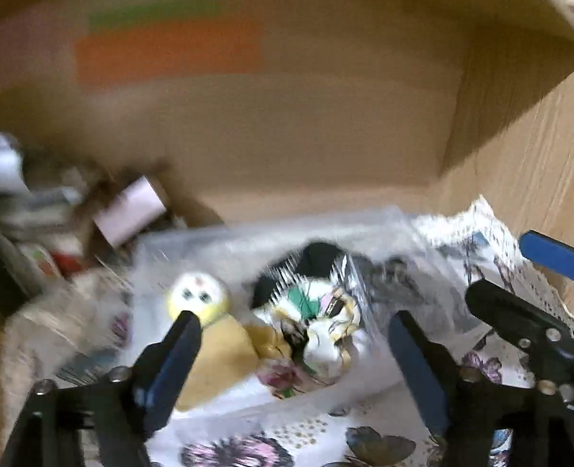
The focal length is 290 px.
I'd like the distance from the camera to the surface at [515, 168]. Depth: 0.305 m.
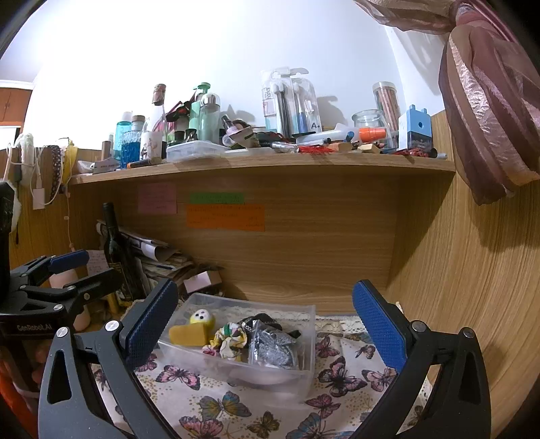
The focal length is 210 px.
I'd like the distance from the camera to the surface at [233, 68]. Depth: 0.441 m.
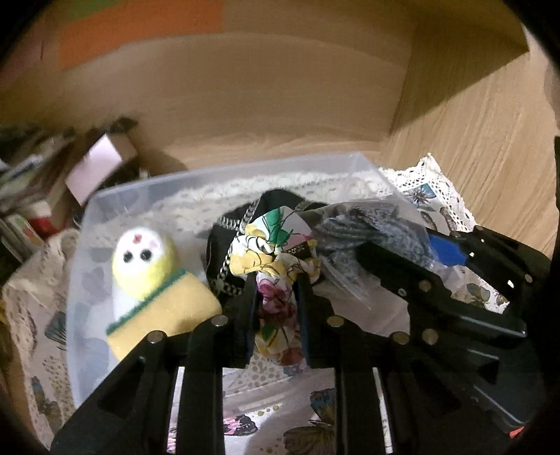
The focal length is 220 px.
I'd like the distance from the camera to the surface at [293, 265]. Depth: 0.112 m.
